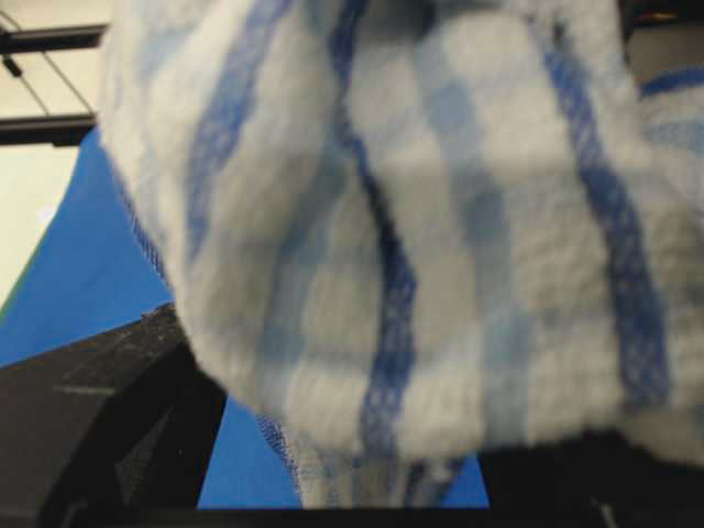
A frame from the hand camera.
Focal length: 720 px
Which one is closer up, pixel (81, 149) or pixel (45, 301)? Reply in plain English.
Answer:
Depth-wise, of pixel (81, 149) and pixel (45, 301), the nearer is pixel (45, 301).
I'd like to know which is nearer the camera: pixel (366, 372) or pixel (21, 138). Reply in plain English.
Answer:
In the comparison between pixel (366, 372) and pixel (21, 138), the closer to the camera is pixel (366, 372).
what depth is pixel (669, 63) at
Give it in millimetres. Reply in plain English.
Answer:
Pixel (669, 63) lies at roughly 619 millimeters from the camera.
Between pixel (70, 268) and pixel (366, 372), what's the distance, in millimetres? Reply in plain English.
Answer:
From pixel (70, 268) to pixel (366, 372) it is 464 millimeters.
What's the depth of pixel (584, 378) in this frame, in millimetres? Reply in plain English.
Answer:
By my estimate, pixel (584, 378) is 77 millimeters from the camera.
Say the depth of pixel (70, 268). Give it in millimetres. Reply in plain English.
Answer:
Along the camera's viewing axis, pixel (70, 268) is 502 millimeters out.
